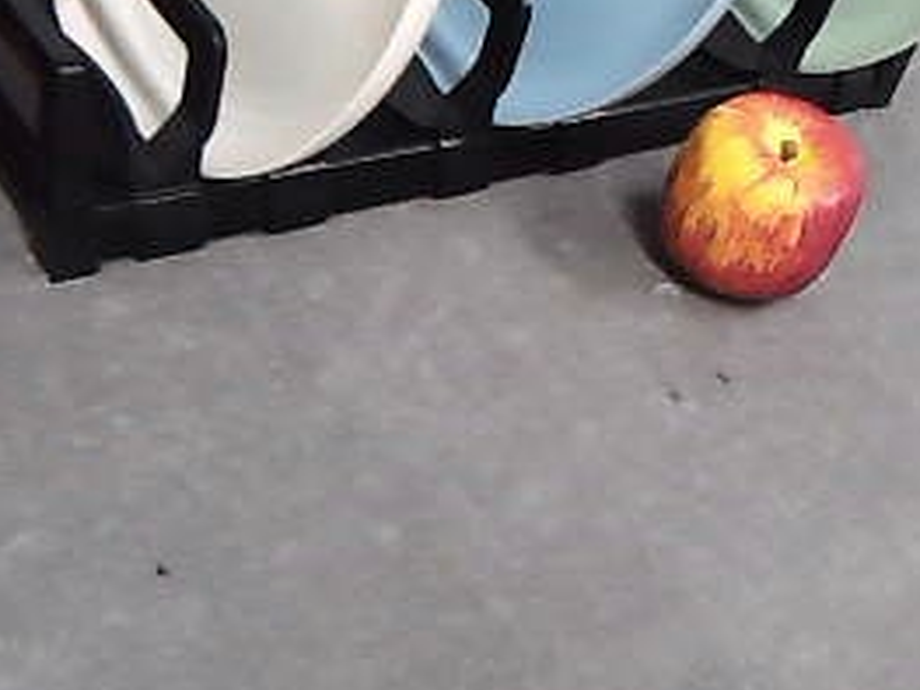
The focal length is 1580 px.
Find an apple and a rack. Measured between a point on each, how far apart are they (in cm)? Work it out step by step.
Apple: pixel (767, 183), depth ≈ 56.8 cm
Rack: pixel (106, 194), depth ≈ 50.4 cm
Offset in the image plane ≈ 21.3 cm
Depth offset = 56.8 - 50.4 = 6.4 cm
Straight-line distance = sqrt(offset in the image plane^2 + depth offset^2) = sqrt(21.3^2 + 6.4^2) = 22.2 cm
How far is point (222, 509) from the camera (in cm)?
46.5
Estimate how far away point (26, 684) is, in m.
0.41
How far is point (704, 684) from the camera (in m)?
0.48
